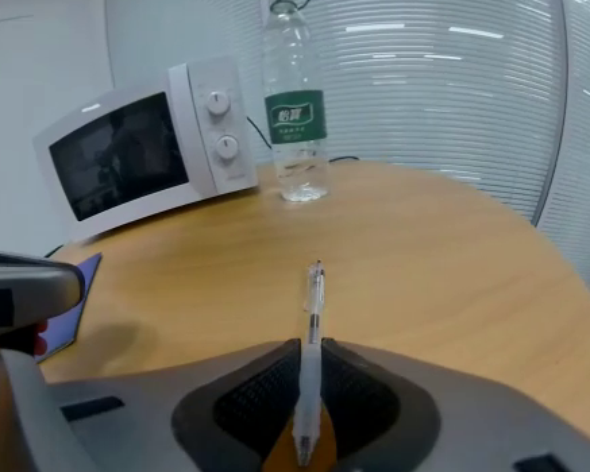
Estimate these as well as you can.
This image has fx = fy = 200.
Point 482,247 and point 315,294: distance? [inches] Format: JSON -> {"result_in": 6.7}
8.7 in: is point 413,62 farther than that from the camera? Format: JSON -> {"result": true}
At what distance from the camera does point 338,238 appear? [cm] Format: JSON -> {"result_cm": 21.2}
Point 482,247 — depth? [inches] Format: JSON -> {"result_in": 5.9}
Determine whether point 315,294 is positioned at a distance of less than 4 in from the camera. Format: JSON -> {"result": false}
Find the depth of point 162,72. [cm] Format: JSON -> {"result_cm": 24.9}
